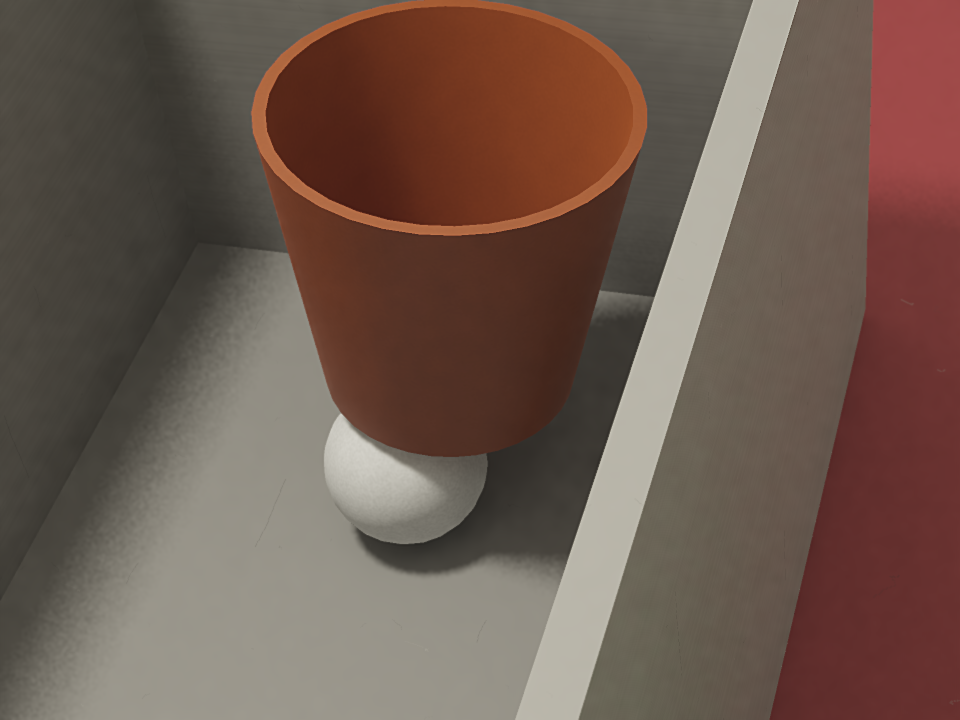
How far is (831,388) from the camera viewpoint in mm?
518

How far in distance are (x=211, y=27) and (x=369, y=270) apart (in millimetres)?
138

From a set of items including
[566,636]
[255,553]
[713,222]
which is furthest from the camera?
[255,553]

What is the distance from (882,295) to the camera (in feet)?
1.897

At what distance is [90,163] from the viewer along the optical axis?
54.5 centimetres

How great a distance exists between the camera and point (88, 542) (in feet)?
1.767

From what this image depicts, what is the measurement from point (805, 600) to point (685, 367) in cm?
19.6

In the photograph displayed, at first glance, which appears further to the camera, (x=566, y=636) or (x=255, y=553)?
(x=255, y=553)

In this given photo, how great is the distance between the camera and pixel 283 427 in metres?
0.560

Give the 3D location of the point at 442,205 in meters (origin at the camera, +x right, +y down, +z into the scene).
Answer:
(-0.009, -0.038, 0.519)

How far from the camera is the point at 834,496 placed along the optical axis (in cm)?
53.0

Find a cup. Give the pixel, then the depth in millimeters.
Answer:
(449, 155), 512 millimeters

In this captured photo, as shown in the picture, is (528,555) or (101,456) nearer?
(528,555)

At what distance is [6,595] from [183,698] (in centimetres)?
6.0

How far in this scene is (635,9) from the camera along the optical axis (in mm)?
512

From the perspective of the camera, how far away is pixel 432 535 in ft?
1.680

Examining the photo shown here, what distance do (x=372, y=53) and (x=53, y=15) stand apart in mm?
83

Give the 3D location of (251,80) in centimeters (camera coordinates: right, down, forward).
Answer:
(-6.1, -7.4, 56.4)
